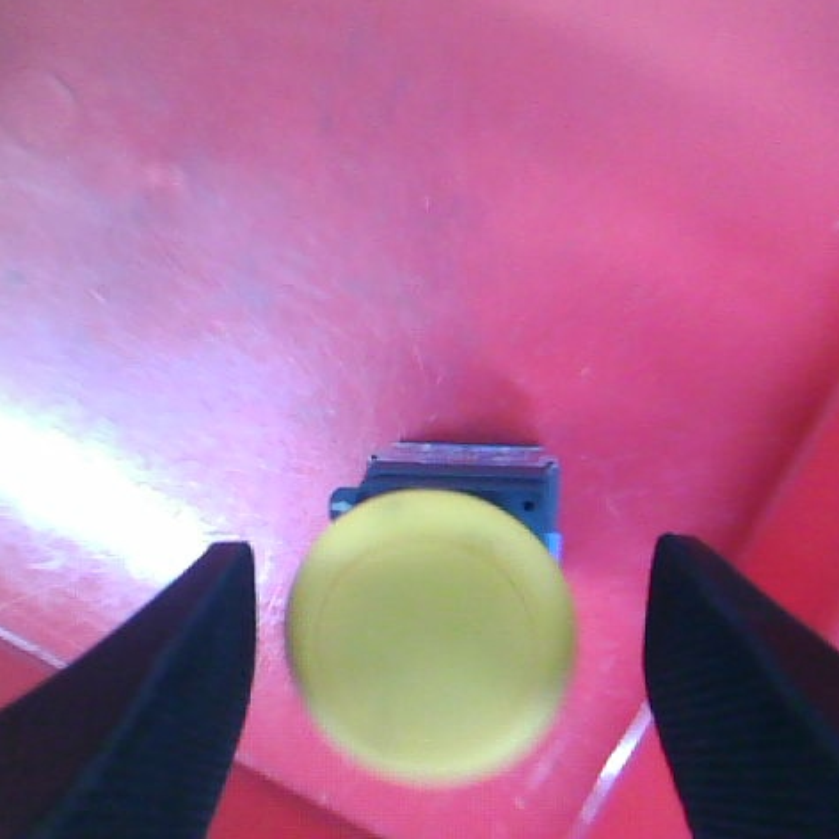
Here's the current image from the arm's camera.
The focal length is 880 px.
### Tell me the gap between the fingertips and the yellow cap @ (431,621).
approximately 0.008 metres

